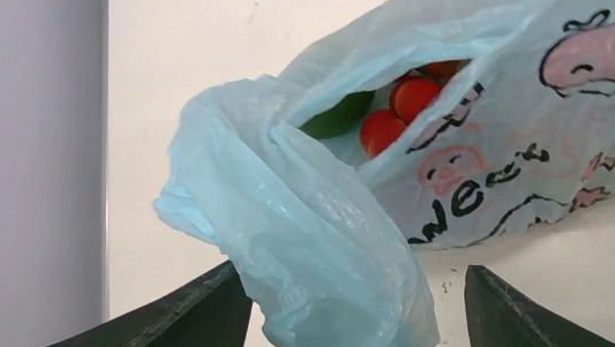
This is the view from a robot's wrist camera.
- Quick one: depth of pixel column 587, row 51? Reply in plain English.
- Depth: 18.0 centimeters.
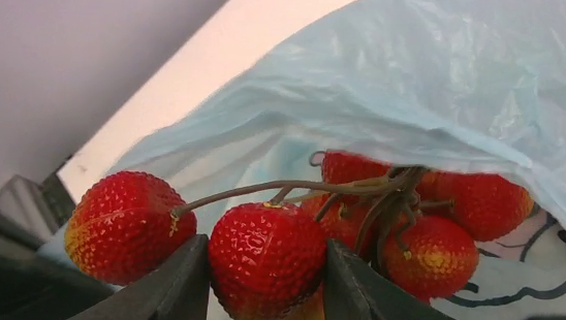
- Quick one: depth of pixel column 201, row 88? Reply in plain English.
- Depth: 49.8 centimeters.
